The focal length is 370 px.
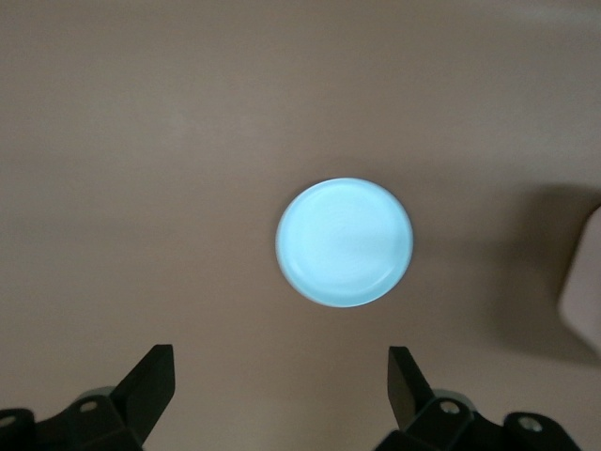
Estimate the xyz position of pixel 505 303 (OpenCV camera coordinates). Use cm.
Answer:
(29.6, 10.8, 53.0)

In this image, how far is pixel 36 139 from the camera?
0.524 metres

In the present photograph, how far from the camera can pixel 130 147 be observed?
0.518 meters

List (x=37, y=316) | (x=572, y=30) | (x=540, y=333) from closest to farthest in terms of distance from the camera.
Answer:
(x=572, y=30), (x=540, y=333), (x=37, y=316)

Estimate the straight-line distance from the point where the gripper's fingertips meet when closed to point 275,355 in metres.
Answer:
0.430

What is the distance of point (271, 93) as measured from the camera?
1.609ft

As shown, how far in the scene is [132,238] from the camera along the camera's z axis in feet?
1.790

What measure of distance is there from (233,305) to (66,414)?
1.518ft

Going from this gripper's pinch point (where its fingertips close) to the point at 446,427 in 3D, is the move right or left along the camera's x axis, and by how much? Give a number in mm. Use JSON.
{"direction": "right", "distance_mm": 49}

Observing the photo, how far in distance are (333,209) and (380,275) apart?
118mm

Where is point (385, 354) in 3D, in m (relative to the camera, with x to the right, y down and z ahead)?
(0.126, 0.193, 0.559)

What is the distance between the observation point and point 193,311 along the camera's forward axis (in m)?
0.565

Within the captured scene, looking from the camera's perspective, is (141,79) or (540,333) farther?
(540,333)

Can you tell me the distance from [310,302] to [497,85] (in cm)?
39.1

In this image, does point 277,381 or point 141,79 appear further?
point 277,381

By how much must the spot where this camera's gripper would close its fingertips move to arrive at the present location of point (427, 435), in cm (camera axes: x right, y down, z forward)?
(4.1, -1.1, -7.4)

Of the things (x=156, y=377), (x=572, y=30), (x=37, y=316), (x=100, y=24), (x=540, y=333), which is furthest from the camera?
(x=37, y=316)

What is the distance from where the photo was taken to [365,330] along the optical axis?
55.3 cm

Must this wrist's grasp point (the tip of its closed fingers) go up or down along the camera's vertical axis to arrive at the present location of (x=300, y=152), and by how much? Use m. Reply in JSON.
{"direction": "up", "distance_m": 0.169}

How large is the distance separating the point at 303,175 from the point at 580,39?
15.25 inches

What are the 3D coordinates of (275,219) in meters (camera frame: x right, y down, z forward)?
(-0.040, -0.015, 0.526)

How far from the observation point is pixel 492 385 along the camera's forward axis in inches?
22.00

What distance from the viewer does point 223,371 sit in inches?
22.95

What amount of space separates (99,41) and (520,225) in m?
0.633

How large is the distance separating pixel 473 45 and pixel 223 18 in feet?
1.068

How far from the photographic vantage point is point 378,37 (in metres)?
0.467
